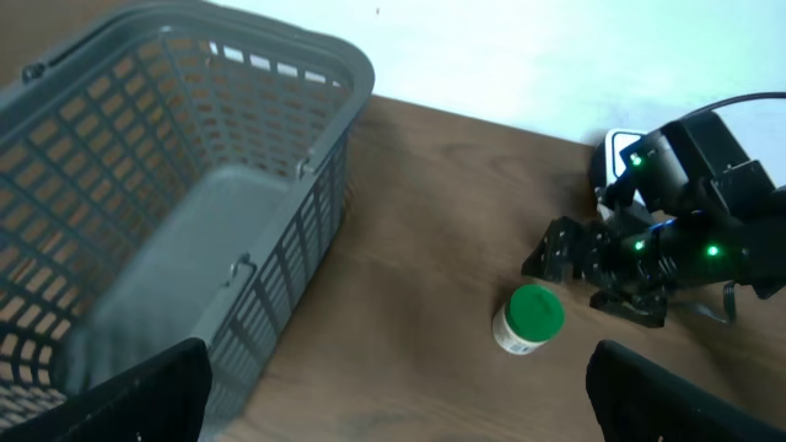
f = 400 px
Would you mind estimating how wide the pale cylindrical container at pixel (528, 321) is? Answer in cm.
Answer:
Best guess: 6.1 centimeters.
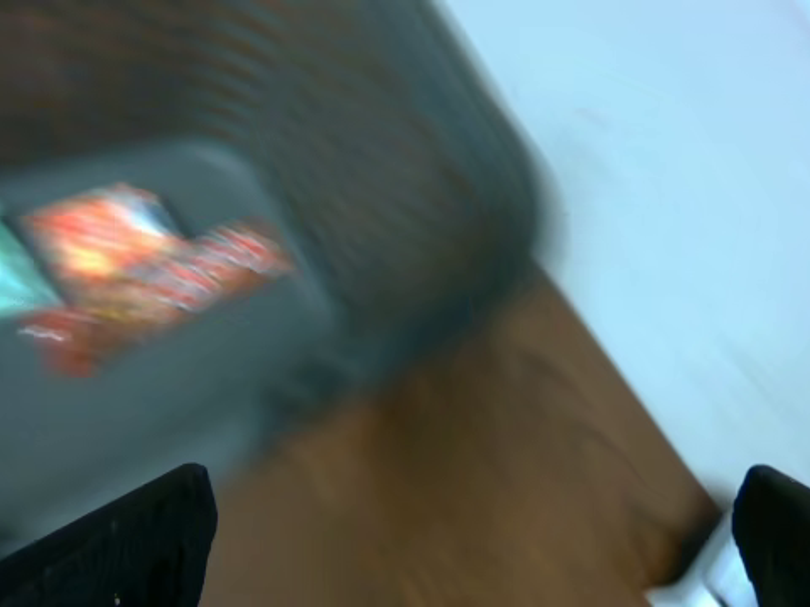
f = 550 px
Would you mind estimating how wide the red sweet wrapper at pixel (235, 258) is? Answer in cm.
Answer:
Best guess: 4.9 centimeters.
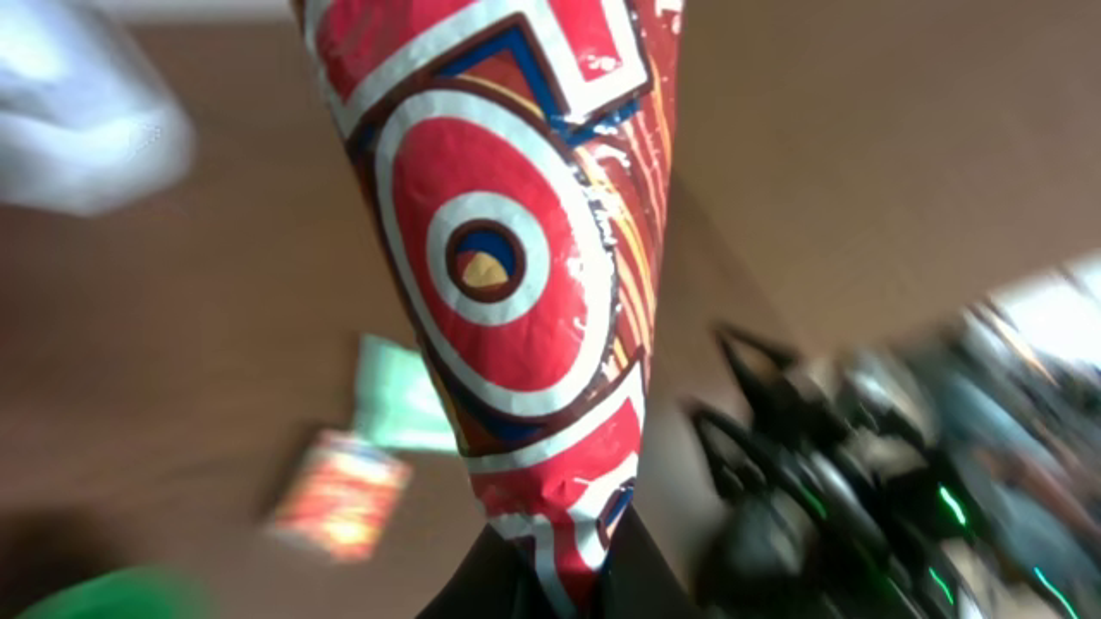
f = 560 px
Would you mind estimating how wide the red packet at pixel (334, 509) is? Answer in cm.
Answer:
Best guess: 7.0 centimeters.
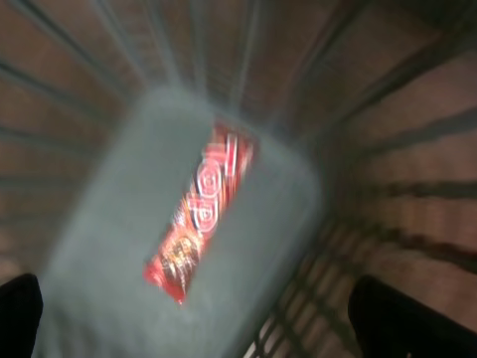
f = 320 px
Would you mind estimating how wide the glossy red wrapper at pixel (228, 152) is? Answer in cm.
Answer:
Best guess: 4.5 centimeters.
